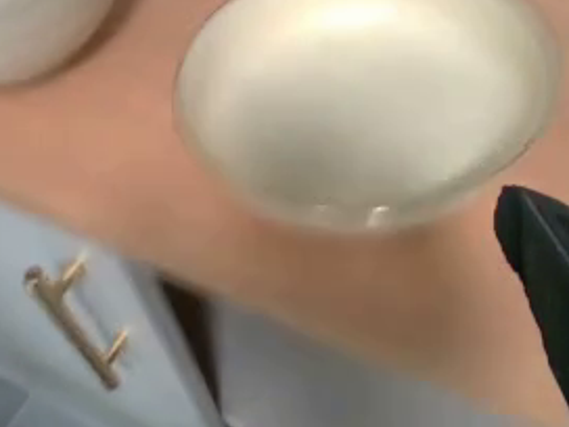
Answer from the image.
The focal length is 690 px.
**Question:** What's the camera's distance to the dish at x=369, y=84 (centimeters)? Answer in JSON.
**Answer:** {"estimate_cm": 31}

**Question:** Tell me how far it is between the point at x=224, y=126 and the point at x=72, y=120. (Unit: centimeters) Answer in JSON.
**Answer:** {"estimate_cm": 9}

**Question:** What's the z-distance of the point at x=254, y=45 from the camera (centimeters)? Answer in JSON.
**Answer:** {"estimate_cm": 32}

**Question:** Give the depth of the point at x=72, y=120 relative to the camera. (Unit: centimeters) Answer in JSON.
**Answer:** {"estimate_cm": 33}

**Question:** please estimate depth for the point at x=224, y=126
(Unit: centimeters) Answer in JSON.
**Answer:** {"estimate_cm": 30}

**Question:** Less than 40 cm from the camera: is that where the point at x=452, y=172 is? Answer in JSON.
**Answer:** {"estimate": true}

